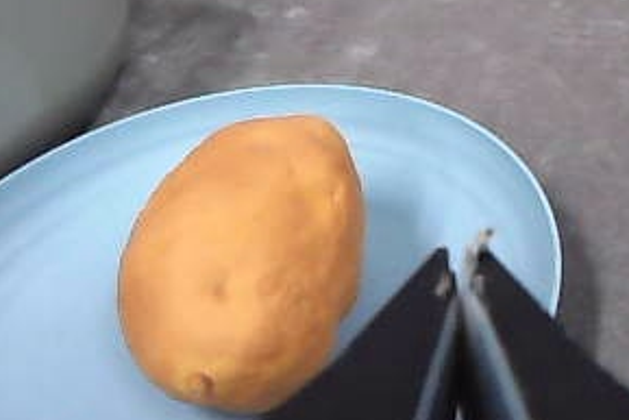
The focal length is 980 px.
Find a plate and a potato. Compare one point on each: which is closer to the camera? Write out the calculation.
Plate: pixel (9, 303), depth ≈ 30.8 cm
Potato: pixel (242, 257), depth ≈ 24.7 cm
Depths: 24.7 < 30.8
Closer: potato
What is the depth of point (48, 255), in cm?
32.6
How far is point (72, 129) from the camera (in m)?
0.38
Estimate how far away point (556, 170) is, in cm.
35.4
